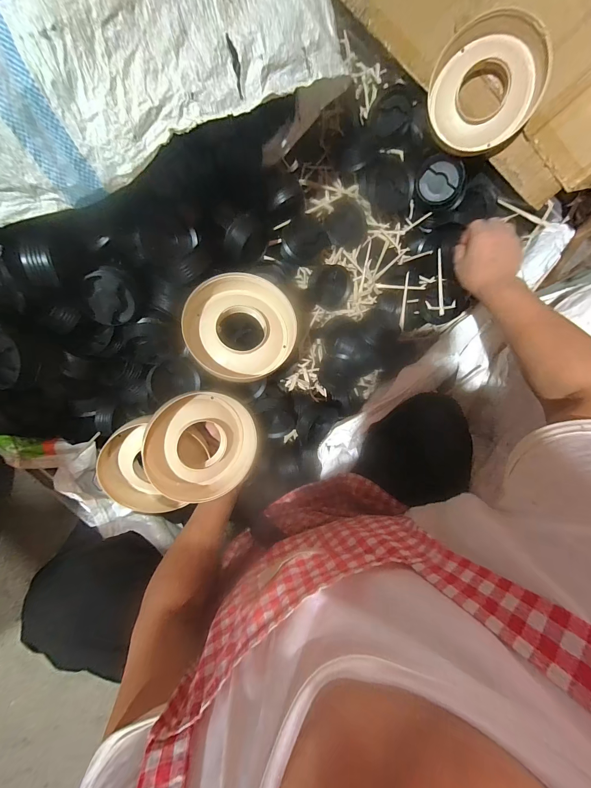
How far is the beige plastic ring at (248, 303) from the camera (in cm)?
47.2
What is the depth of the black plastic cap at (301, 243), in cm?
51.9
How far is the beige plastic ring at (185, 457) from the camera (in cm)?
46.1
